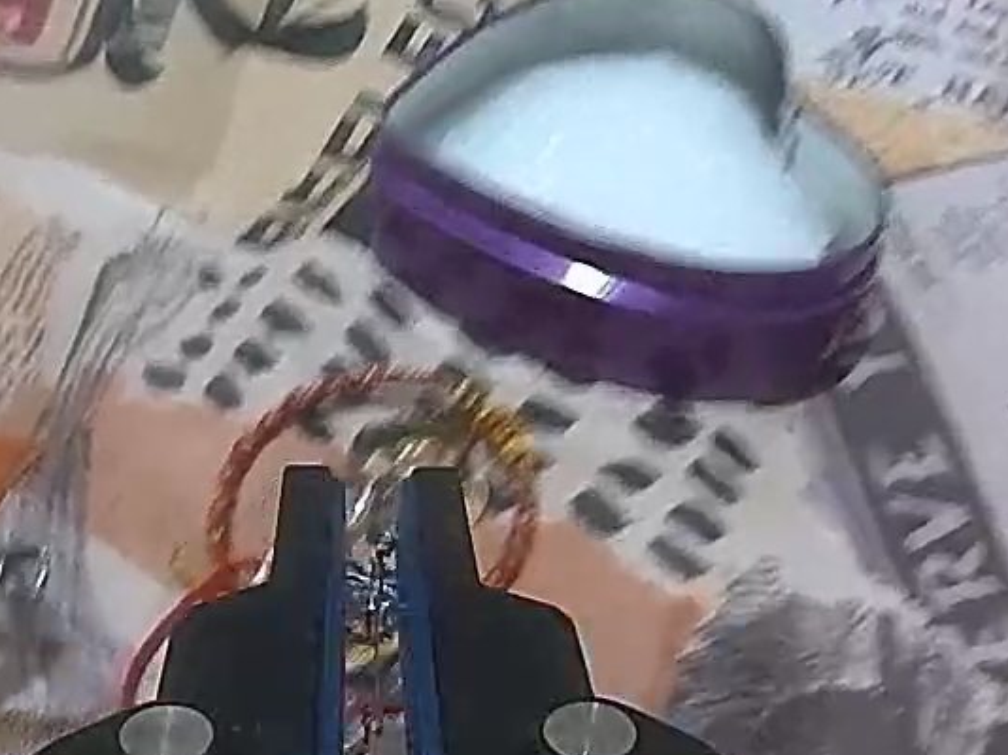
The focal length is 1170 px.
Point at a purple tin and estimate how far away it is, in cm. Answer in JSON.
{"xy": [608, 312], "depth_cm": 20.8}
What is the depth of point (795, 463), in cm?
20.2
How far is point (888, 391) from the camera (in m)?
0.212
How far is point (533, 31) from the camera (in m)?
0.263
